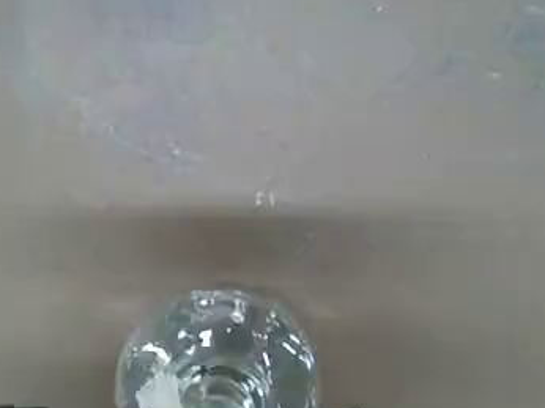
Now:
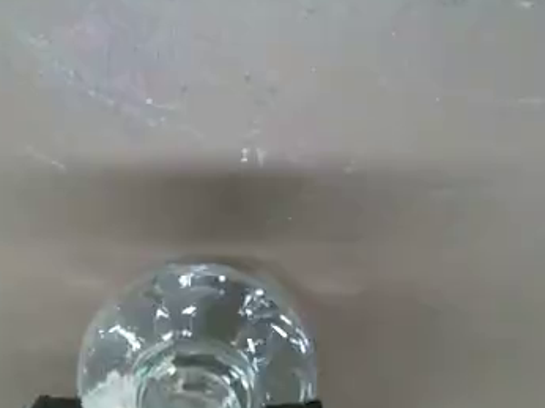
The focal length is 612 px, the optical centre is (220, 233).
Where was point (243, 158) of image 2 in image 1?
[257, 201]
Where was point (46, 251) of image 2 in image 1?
[83, 280]
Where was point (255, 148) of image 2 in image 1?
[268, 193]
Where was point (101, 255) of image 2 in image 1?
[131, 285]
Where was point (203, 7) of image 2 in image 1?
[224, 74]
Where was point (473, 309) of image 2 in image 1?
[455, 335]
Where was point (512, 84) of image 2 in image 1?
[486, 141]
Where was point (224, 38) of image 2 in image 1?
[241, 101]
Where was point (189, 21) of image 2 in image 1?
[212, 86]
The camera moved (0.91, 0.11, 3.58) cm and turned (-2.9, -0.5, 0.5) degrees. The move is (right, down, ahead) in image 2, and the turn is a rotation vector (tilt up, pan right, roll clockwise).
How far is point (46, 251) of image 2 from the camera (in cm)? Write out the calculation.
Same point in image 1: (83, 280)
Lens distortion: small
Corrected for the turn = (83, 280) rotated by (2.9, 0.5, -0.5) degrees = (89, 250)
Shift in x = 89 − 46 = 43 px
Pixels from centre = 89 − 220 = -131 px
Depth = (focal length × move right − pixels from centre × move ahead) ÷ shift = (612 × 0.91 − (-131) × 3.58) ÷ 43 = (556.92 − (-468.98)) ÷ 43 = 1025.9 ÷ 43 = 23.9 cm
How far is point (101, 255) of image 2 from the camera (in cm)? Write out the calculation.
Same point in image 1: (131, 285)
Lens distortion: small
Corrected for the turn = (131, 285) rotated by (2.9, 0.5, -0.5) degrees = (137, 255)
Shift in x = 137 − 101 = 36 px
Pixels from centre = 137 − 220 = -83 px
Depth = (focal length × move right − pixels from centre × move ahead) ÷ shift = (612 × 0.91 − (-83) × 3.58) ÷ 36 = (556.92 − (-297.14)) ÷ 36 = 854.06 ÷ 36 = 23.7 cm
